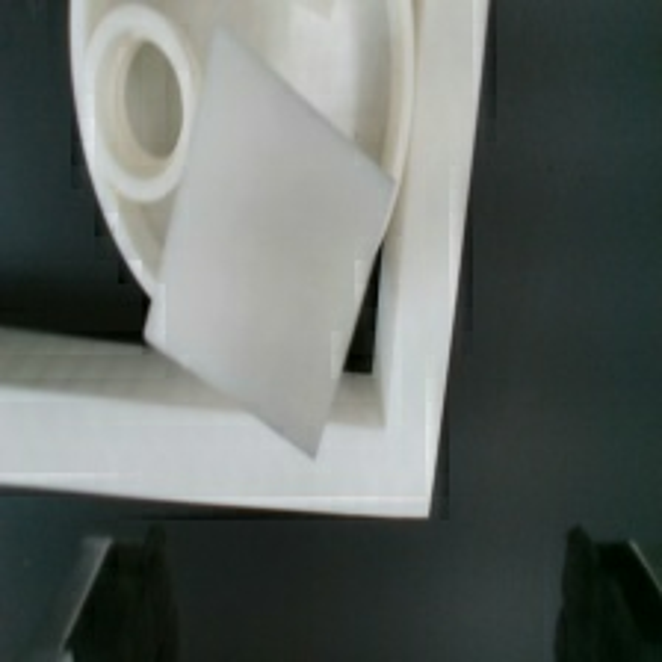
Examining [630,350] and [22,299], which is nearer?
[22,299]

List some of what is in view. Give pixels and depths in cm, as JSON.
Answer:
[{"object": "seat disc", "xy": [134, 119], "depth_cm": 16.2}]

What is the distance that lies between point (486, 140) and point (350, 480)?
0.298 ft

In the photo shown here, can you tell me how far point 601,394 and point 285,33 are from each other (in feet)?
0.529

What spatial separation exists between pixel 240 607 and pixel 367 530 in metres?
0.060

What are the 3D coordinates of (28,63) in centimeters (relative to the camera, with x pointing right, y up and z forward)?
(-10.6, 5.1, 16.1)

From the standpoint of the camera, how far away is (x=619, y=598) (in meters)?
0.071

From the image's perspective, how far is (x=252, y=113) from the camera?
83 mm

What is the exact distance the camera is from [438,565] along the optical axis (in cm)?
21.6

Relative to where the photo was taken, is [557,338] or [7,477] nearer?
[7,477]

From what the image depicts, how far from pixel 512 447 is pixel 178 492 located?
14.1 centimetres

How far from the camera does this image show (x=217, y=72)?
0.082 meters

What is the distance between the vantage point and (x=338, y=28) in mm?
164

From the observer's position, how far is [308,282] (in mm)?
90

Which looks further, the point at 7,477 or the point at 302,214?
the point at 7,477

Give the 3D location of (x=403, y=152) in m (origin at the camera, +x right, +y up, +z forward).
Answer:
(0.022, 0.032, 0.152)

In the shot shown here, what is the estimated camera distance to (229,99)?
0.271 feet

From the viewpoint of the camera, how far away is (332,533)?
8.16 inches
